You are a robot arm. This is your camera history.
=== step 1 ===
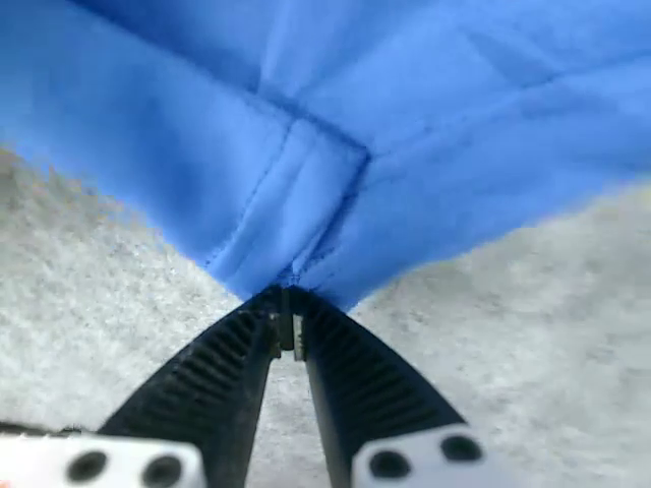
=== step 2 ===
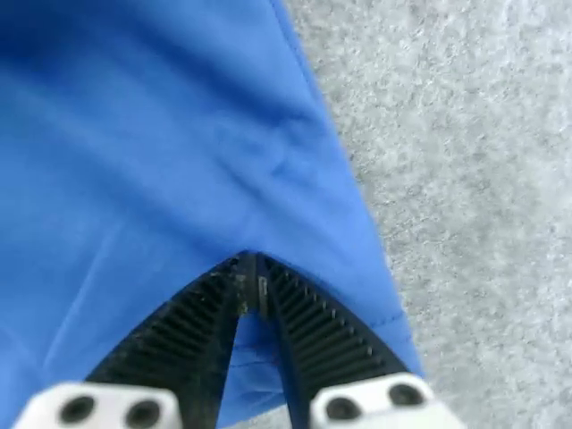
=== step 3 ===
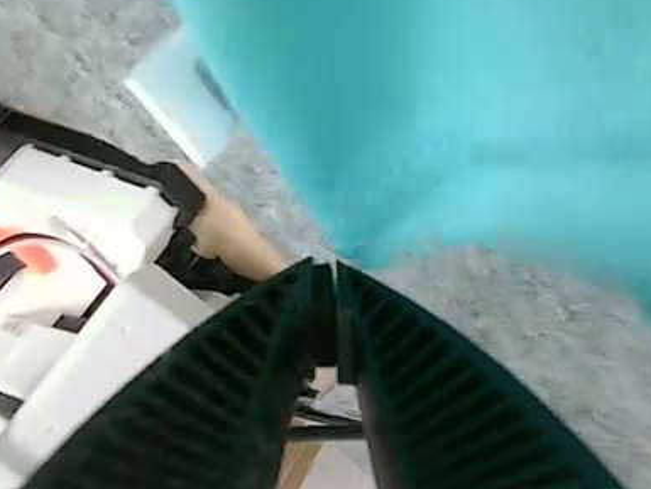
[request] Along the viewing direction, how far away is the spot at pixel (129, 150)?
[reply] 182 mm
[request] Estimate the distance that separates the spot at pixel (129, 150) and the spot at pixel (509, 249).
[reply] 92 mm
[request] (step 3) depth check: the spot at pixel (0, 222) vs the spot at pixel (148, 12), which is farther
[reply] the spot at pixel (0, 222)
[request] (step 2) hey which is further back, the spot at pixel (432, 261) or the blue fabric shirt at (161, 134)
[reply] the spot at pixel (432, 261)
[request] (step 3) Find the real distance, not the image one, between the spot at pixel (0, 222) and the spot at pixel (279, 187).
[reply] 99 mm
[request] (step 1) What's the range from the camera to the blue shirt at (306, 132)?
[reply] 119 mm
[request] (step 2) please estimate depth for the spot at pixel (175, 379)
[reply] 81 mm
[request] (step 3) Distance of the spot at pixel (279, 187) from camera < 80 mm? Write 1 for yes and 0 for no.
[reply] 0
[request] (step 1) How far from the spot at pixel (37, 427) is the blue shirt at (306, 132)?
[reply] 221 mm
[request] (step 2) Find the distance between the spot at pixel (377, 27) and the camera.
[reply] 121 mm
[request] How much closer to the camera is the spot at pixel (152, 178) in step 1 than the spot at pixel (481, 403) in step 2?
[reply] 46 mm
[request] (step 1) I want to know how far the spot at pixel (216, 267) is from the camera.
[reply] 140 mm
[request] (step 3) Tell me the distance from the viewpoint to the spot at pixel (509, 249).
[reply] 143 mm
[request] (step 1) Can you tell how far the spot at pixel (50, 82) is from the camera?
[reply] 115 mm
